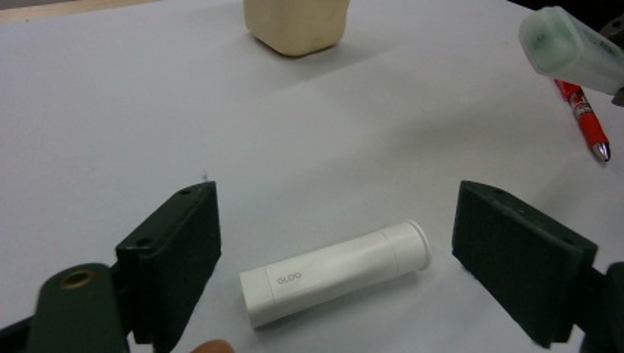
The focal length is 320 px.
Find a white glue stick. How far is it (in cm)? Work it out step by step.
Position in the image: (334, 272)
Opposite edges: (245, 301), (426, 241)
Size in pixels = √((426 - 245)² + (301 - 241)²) = 191 px
Actual size ≈ 8.6 cm
Distance = focal length · actual size / size in pixels = 320 · 8.6 / 191 = 14.4 cm
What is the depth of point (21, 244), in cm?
15.4
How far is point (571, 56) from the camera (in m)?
0.108
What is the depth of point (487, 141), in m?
0.248
